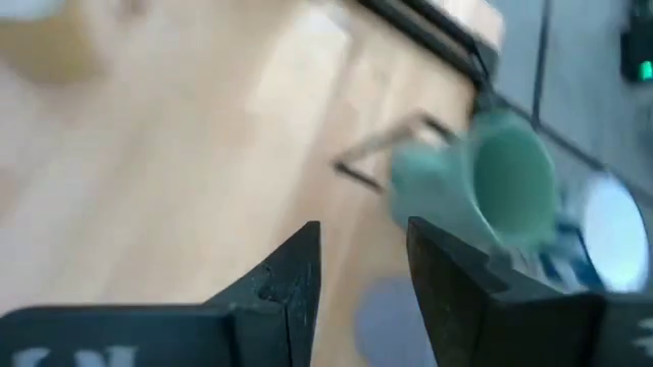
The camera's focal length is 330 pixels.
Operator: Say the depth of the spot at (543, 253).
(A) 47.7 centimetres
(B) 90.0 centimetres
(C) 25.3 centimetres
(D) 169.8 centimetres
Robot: (C) 25.3 centimetres
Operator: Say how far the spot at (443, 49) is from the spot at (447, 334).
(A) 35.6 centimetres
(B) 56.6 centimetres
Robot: (B) 56.6 centimetres
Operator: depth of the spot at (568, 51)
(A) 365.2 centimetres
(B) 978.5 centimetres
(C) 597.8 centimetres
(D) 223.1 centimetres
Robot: (D) 223.1 centimetres
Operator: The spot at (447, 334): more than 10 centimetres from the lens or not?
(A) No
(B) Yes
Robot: (A) No
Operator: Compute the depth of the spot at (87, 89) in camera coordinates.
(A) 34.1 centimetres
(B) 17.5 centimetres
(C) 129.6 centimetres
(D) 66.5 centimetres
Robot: (A) 34.1 centimetres
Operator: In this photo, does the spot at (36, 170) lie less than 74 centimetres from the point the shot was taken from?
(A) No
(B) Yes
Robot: (B) Yes
